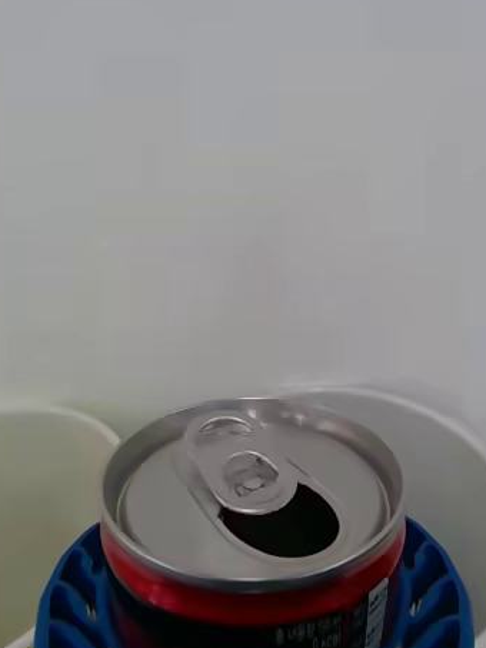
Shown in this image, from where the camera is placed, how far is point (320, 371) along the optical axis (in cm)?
39.5

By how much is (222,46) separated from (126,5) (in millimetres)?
53

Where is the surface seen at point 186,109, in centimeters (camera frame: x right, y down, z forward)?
(-3.1, -11.9, 31.2)

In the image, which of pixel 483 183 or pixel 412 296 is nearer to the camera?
pixel 483 183

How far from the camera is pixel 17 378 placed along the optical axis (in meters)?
0.401

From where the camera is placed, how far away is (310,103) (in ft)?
1.017

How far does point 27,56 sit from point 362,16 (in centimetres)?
17.8

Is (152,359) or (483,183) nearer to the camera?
(483,183)

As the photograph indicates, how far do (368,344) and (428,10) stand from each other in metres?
0.200

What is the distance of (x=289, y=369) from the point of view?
39.5 cm

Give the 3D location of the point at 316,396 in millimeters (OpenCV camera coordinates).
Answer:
(52, 52, 399)

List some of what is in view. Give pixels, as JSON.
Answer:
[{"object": "red can", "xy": [255, 554]}]

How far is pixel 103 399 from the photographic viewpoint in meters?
0.410

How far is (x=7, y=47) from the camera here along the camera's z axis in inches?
11.74

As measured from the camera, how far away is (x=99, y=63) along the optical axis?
302 mm

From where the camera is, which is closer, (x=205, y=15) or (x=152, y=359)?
(x=205, y=15)

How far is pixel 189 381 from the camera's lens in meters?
0.401

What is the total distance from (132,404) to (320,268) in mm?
170
